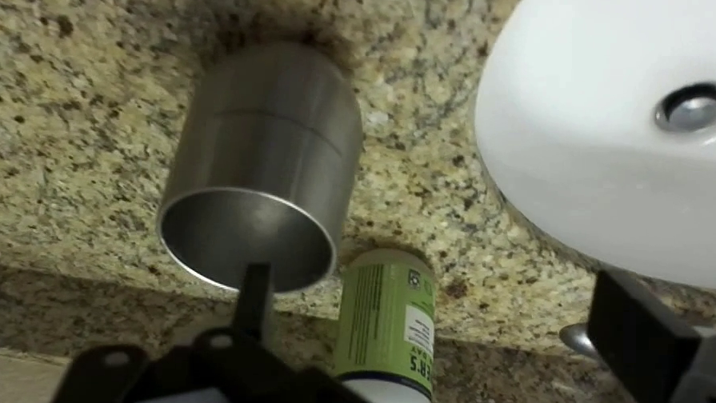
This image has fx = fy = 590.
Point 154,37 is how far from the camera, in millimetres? Around 316 mm.
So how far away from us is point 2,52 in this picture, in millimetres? Close to 337 mm.
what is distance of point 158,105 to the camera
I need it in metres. 0.353 m, roughly.
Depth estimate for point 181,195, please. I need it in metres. 0.237 m from the camera.
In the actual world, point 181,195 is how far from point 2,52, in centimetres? The distance is about 18.9 cm.
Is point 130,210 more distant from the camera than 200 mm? yep
